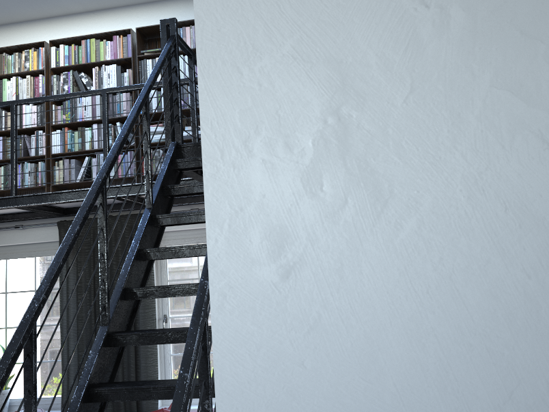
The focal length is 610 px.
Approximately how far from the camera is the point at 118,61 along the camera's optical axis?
573cm

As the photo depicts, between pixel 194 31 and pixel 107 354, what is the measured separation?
387cm

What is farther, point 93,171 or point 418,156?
point 93,171

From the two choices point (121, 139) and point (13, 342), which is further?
point (121, 139)

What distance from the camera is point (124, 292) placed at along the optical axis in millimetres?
2666

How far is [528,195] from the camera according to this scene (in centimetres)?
84

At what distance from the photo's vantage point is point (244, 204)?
2.98ft

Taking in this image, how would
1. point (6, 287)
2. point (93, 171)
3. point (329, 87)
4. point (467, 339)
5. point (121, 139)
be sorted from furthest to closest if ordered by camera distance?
point (6, 287)
point (93, 171)
point (121, 139)
point (329, 87)
point (467, 339)

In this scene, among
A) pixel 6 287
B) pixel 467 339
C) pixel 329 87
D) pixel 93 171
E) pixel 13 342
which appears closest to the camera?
pixel 467 339

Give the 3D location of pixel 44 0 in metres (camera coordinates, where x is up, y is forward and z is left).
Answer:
(2.01, 5.78, 2.26)

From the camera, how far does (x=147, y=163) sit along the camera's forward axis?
10.1 feet

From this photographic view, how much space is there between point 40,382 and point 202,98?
577cm

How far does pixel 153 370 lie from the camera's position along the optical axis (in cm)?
556

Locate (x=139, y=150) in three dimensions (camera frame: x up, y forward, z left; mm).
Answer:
(522, 5668, 1272)

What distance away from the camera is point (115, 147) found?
106 inches

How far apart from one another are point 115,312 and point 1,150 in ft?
13.0

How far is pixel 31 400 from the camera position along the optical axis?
1891 mm

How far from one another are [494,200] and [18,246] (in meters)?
6.02

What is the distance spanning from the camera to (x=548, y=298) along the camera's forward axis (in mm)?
828

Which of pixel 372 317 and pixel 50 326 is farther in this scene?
pixel 50 326

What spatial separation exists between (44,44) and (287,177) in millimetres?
5647

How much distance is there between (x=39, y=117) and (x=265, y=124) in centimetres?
543

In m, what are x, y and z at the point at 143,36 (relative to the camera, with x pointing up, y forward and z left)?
(1.67, 5.86, 1.30)
